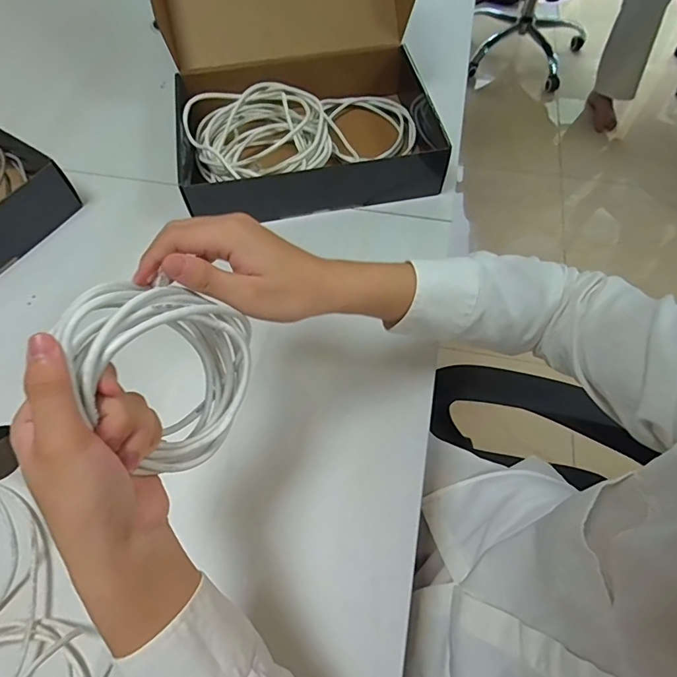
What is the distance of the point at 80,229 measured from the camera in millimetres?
617

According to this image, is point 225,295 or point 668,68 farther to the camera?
point 668,68

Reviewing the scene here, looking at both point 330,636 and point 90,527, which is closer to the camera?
point 90,527

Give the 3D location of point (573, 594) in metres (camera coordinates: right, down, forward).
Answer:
(0.169, 0.184, 0.326)

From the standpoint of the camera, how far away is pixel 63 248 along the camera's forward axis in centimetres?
60.3

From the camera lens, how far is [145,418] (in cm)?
27.4

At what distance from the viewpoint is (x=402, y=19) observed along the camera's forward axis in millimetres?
654

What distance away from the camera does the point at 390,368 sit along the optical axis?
499mm

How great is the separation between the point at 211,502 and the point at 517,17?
2.252 metres

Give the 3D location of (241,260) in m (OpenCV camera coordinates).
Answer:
(-0.066, -0.052, 0.306)

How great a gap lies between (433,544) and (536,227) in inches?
63.13

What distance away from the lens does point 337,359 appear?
504 millimetres

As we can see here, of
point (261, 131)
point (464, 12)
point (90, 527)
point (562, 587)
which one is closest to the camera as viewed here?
point (90, 527)

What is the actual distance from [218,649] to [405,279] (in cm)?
27.8

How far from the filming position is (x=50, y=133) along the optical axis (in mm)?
695

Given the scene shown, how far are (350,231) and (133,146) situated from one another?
0.369 metres

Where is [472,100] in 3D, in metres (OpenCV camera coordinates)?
(0.577, -1.023, 1.948)

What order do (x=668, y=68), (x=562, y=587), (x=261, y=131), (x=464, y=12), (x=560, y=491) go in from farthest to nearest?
(x=668, y=68) → (x=464, y=12) → (x=261, y=131) → (x=560, y=491) → (x=562, y=587)

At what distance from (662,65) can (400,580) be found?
7.812 feet

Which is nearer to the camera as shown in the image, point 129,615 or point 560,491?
point 129,615

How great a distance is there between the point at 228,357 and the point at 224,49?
1.764 ft

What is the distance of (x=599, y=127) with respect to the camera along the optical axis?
1788 mm

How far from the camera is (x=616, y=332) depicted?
1.114 feet
